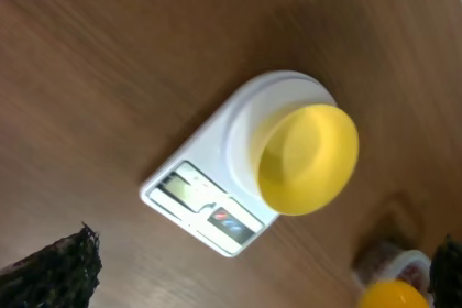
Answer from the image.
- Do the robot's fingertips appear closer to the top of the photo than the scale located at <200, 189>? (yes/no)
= no
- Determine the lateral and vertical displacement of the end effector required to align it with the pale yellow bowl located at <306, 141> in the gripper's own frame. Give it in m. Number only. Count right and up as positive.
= 0.040, -0.115
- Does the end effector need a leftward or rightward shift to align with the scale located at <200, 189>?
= left
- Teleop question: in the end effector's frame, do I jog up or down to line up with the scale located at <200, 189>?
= down
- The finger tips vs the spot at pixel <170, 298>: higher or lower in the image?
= higher
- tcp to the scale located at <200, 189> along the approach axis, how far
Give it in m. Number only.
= 0.245
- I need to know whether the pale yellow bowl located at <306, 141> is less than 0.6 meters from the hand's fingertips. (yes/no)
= yes
